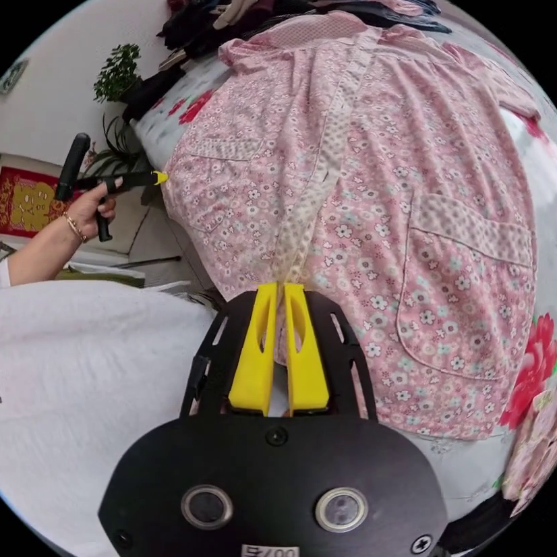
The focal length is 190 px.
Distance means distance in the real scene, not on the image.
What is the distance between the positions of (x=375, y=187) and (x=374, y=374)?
0.153 meters

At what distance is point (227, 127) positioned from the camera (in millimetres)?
216

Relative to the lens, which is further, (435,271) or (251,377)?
(435,271)

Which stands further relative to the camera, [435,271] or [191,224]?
[191,224]

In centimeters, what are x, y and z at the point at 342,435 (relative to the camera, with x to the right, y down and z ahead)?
(1.9, 4.4, 4.1)

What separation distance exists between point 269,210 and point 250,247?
39 millimetres

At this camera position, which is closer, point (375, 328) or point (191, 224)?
point (375, 328)

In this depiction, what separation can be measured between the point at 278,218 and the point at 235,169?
9.1 centimetres

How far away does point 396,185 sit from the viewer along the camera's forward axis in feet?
0.445

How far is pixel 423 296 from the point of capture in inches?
4.77

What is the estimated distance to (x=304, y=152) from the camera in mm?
162

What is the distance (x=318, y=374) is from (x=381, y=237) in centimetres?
11.8

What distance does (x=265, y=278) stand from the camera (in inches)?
6.71

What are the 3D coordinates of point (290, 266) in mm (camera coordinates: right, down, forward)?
(10, -10, 157)

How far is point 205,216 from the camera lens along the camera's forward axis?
20.8 centimetres

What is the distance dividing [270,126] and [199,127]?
150mm

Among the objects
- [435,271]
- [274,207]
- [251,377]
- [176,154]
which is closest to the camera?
[251,377]

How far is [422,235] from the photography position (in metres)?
0.124

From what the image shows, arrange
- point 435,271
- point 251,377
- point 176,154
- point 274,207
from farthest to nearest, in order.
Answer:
point 176,154, point 274,207, point 435,271, point 251,377

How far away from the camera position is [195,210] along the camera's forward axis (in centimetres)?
21.7

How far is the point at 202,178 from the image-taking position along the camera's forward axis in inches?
8.56

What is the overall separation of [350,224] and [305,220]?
3.7cm

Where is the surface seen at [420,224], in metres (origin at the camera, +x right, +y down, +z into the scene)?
(0.113, -0.044, 0.125)
